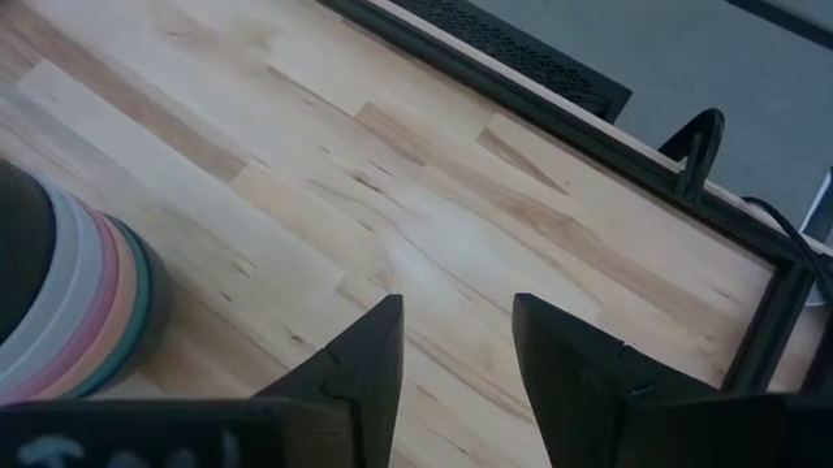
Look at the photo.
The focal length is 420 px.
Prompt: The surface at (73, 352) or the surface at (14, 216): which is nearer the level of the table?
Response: The surface at (73, 352)

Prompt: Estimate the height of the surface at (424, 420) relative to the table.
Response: 0.000 m

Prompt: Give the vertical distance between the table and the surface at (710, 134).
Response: 0.045 m

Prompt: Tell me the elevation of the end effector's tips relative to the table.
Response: 0.273 m

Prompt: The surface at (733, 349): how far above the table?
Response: 0.000 m

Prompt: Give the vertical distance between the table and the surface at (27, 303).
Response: 0.161 m

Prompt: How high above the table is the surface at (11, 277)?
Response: 0.172 m

